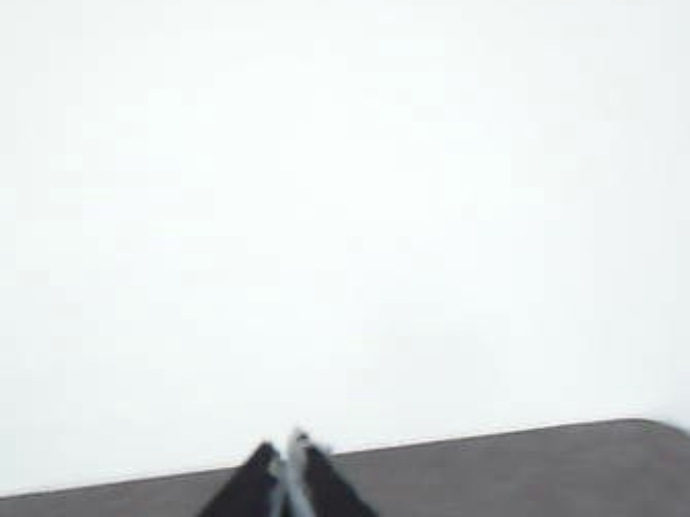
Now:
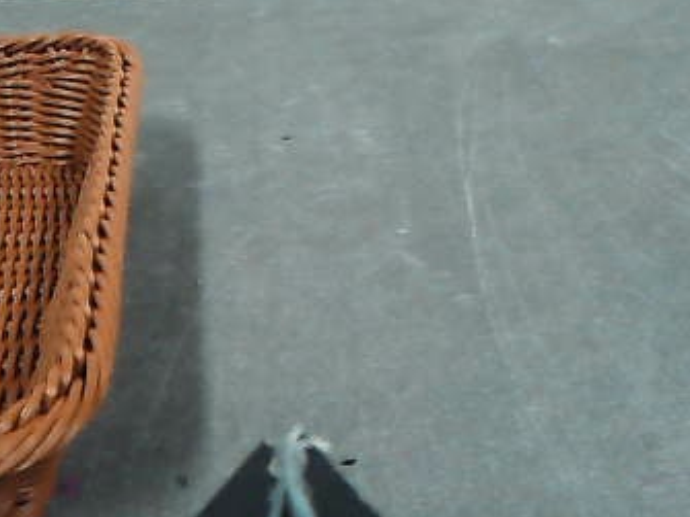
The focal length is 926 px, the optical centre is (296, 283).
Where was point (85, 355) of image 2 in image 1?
out of view
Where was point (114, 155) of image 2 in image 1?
out of view
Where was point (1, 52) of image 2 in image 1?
out of view
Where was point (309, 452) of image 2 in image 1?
on the gripper
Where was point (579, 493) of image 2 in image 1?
out of view
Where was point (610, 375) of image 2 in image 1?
out of view
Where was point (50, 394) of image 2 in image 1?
out of view
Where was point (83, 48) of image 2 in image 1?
out of view
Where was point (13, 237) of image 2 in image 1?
out of view
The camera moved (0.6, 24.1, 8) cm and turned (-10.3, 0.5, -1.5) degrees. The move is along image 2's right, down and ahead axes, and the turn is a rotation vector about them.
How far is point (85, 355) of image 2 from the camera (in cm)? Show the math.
Match in image 1: out of view, so can't triangulate
Depth ≈ 24.5 cm
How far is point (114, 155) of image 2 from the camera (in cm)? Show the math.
Match in image 1: out of view, so can't triangulate
Depth ≈ 34.7 cm
